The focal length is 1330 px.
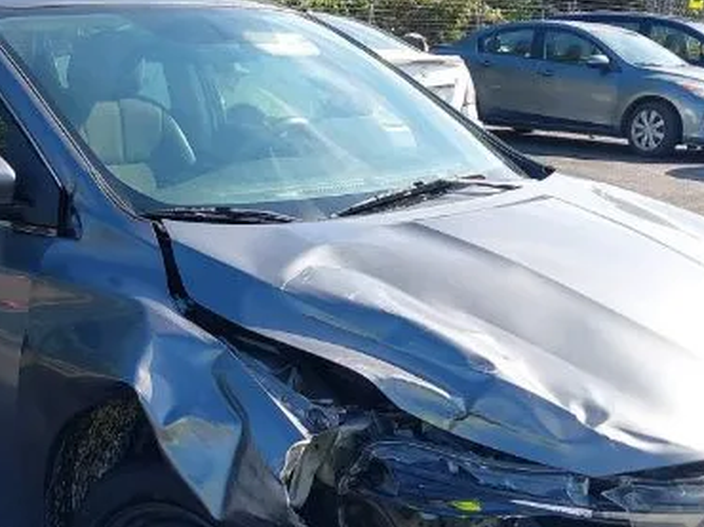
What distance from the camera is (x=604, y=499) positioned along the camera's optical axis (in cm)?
264

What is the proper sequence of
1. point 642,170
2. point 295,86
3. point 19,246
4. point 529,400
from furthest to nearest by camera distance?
point 642,170
point 295,86
point 19,246
point 529,400

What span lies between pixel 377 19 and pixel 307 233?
23.9 metres

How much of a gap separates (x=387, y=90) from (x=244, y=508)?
2.01 meters

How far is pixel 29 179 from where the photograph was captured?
334 centimetres

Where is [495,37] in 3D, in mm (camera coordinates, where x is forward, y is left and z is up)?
(16418, -1682, 2693)

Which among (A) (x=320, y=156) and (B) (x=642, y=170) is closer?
(A) (x=320, y=156)

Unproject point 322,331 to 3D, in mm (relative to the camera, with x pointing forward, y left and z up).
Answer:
(2887, 65, -148)

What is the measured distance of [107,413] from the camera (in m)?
3.15

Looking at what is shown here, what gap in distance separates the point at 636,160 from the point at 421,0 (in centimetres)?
1281

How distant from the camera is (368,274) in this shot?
3077 mm

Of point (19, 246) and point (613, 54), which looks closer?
point (19, 246)

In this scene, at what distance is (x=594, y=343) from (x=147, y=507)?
1.06 m

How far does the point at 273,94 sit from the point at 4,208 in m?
1.02

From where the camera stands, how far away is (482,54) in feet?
53.8

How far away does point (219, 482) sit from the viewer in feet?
9.03

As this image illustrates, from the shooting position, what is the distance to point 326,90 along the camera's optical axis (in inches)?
164

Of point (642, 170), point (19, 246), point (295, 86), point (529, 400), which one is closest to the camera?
point (529, 400)

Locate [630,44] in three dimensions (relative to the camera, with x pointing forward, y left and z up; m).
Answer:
(15.78, -3.12, 2.47)

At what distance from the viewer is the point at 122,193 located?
3289mm

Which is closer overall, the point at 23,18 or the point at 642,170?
the point at 23,18

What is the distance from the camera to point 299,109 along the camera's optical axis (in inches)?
157

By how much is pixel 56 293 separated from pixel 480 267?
40.2 inches
